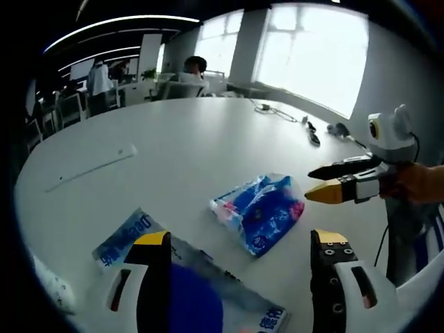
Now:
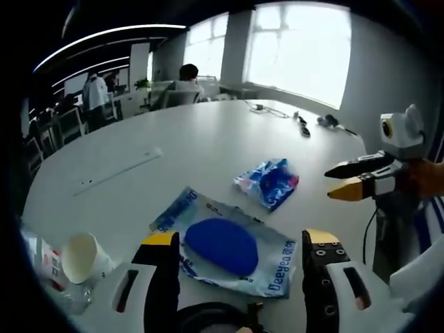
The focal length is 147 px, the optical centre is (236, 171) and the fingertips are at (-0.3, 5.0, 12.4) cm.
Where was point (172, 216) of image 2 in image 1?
[117, 247]
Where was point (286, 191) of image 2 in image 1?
[284, 223]
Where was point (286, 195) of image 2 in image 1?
[282, 231]
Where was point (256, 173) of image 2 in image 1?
[245, 194]
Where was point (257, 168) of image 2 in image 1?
[249, 186]
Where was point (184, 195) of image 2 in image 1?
[134, 220]
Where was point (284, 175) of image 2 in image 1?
[285, 201]
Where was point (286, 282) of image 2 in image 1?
out of view
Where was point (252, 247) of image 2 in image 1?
[215, 314]
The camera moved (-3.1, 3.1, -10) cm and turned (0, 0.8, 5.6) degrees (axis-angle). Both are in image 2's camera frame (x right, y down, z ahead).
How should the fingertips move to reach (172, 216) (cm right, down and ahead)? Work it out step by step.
In image 1: (117, 247)
Lens distortion: too large to triangulate
Estimated depth: about 21.2 cm
Right of the camera: about -10.1 cm
Down from the camera: about 7.3 cm
Offset = (right, down, depth) - fingertips = (-10.1, 7.3, 21.2) - (-0.3, 5.0, 12.4) = (-9.8, 2.3, 8.8) cm
Is that point where the fingertips would close? no
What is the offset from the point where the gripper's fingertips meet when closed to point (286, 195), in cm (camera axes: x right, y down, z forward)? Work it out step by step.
In image 1: (282, 231)
Lens distortion: too large to triangulate
Estimated depth: about 29.5 cm
Right of the camera: about 10.5 cm
Down from the camera: about 5.1 cm
Offset = (right, down, depth) - fingertips = (10.5, 5.1, 29.5) - (-0.3, 5.0, 12.4) = (10.8, 0.1, 17.1) cm
Is that point where the fingertips would close? no
